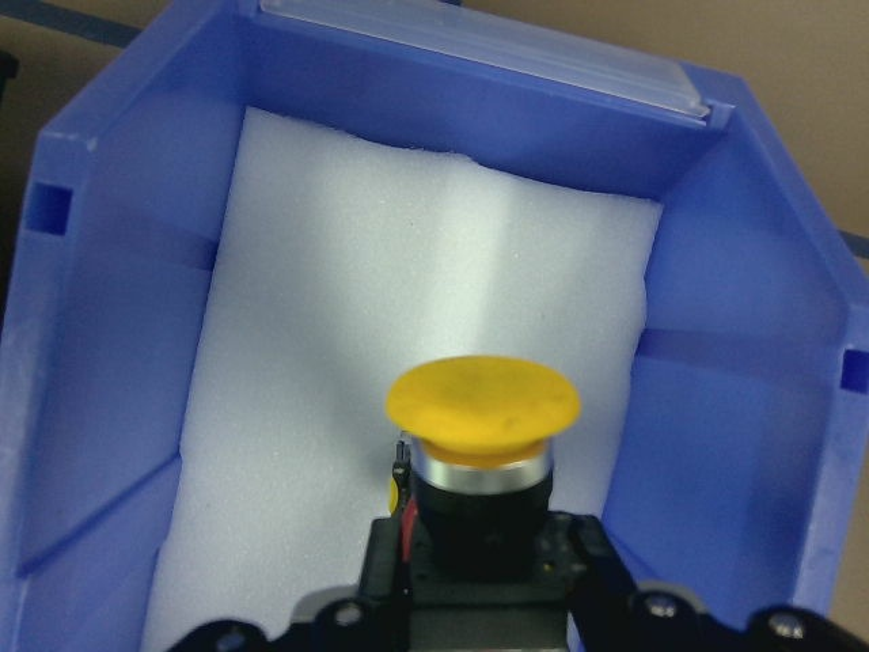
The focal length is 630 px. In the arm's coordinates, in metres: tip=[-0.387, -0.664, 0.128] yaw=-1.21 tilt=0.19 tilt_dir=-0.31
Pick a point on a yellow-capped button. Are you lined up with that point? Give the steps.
Yellow-capped button: at (471, 406)
Spot straight below the gripper: (483, 553)
Offset right in the image ≈ -0.005 m
Offset up in the image ≈ 0.039 m
Image right, in the arm's axes = (cos(yaw), sin(yaw)) = (cos(-1.21), sin(-1.21)) = (0.353, -0.936)
Image up, in the arm's axes = (-sin(yaw), cos(yaw)) = (0.936, 0.353)
Move = offset right · image right + offset up · image up = -0.005 · (0.353, -0.936) + 0.039 · (0.936, 0.353) = (0.035, 0.018) m
Target = tip + move = (-0.387, -0.664) + (0.035, 0.018) = (-0.352, -0.646) m
Length of the move = √(0.035² + 0.018²) = 0.039 m
Lined up (within 0.02 m)? 0.039 ≥ 0.02, so no
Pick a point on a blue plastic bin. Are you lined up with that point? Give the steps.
Blue plastic bin: at (728, 503)
Spot straight below the gripper: (483, 553)
Offset right in the image ≈ 0.078 m
Offset up in the image ≈ 0.004 m
Image right, in the arm's axes = (cos(yaw), sin(yaw)) = (cos(-1.21), sin(-1.21)) = (0.353, -0.936)
Image up, in the arm's axes = (-sin(yaw), cos(yaw)) = (0.936, 0.353)
Move = offset right · image right + offset up · image up = 0.078 · (0.353, -0.936) + 0.004 · (0.936, 0.353) = (0.031, -0.072) m
Target = tip + move = (-0.387, -0.664) + (0.031, -0.072) = (-0.356, -0.736) m
Length of the move = √(0.031² + (-0.072)²) = 0.078 m
Lined up (within 0.02 m)? 0.078 ≥ 0.02, so no
